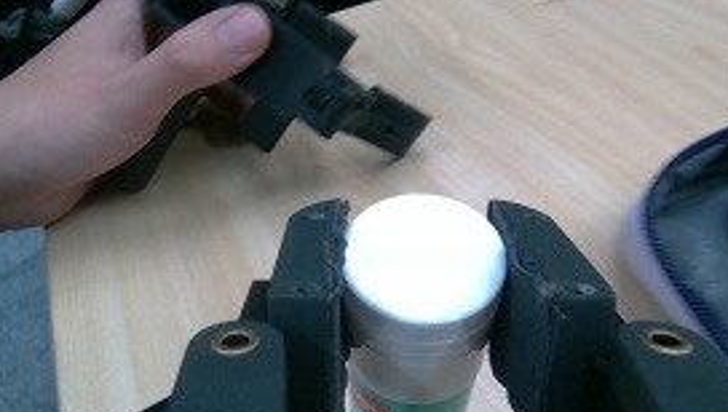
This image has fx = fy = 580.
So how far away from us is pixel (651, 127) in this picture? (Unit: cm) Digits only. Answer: 27.8
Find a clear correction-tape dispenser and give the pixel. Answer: not found
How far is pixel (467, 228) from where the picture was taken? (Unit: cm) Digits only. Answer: 9.2
